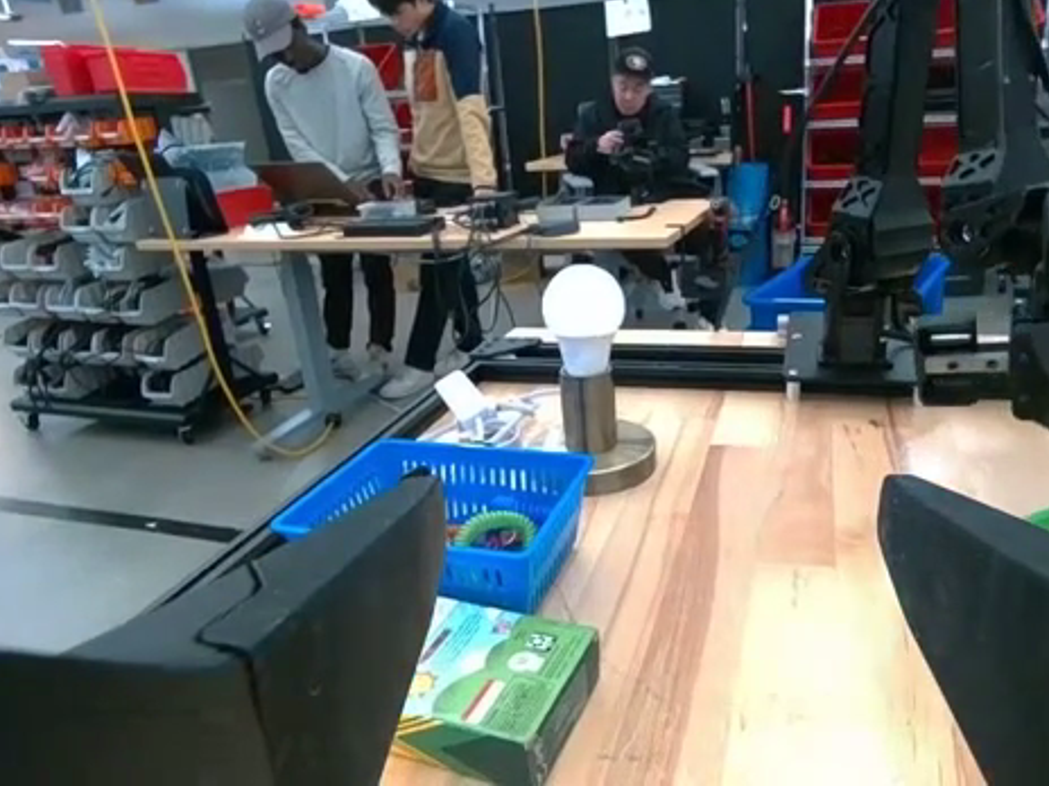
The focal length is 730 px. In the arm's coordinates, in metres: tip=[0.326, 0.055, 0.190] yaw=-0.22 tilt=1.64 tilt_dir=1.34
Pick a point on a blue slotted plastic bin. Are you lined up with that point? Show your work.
Blue slotted plastic bin: pixel (530, 482)
Spot straight below the gripper: below the picture
Gap right in the picture ≈ -0.068 m
Gap up in the picture ≈ 0.323 m
Picture right, in the arm's axes = (cos(yaw), sin(yaw)) = (cos(-0.22), sin(-0.22)) = (0.976, -0.218)
Picture up, in the arm's axes = (-sin(yaw), cos(yaw)) = (0.218, 0.976)
Move = gap right × picture right + gap up × picture up = -0.068 × (0.976, -0.218) + 0.323 × (0.218, 0.976) = (0.004, 0.330) m
Target = tip + move = (0.326, 0.055) + (0.004, 0.330) = (0.330, 0.385) m
Distance to move = √(0.004² + 0.330²) = 0.330 m
Lined up (within 0.02 m)? 0.330 ≥ 0.02, so no
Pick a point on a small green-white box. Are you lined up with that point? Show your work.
Small green-white box: pixel (503, 683)
Spot straight below the gripper: below the picture
Gap right in the picture ≈ -0.067 m
Gap up in the picture ≈ 0.165 m
Picture right, in the arm's axes = (cos(yaw), sin(yaw)) = (cos(-0.22), sin(-0.22)) = (0.976, -0.218)
Picture up, in the arm's axes = (-sin(yaw), cos(yaw)) = (0.218, 0.976)
Move = gap right × picture right + gap up × picture up = -0.067 × (0.976, -0.218) + 0.165 × (0.218, 0.976) = (-0.029, 0.176) m
Target = tip + move = (0.326, 0.055) + (-0.029, 0.176) = (0.297, 0.231) m
Distance to move = √((-0.029)² + 0.176²) = 0.178 m
Lined up (within 0.02 m)? 0.178 ≥ 0.02, so no
